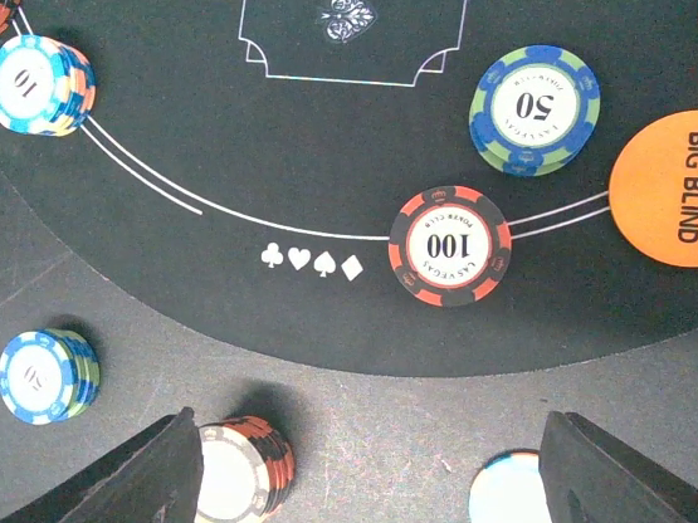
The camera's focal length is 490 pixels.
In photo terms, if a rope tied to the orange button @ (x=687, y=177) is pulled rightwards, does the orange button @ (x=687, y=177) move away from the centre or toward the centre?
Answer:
Away from the centre.
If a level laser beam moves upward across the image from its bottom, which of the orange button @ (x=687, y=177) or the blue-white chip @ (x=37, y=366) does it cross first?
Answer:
The blue-white chip.
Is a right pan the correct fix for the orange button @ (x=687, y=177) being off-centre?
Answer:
Yes.
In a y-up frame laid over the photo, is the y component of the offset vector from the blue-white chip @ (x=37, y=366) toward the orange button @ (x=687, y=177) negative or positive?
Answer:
Positive.
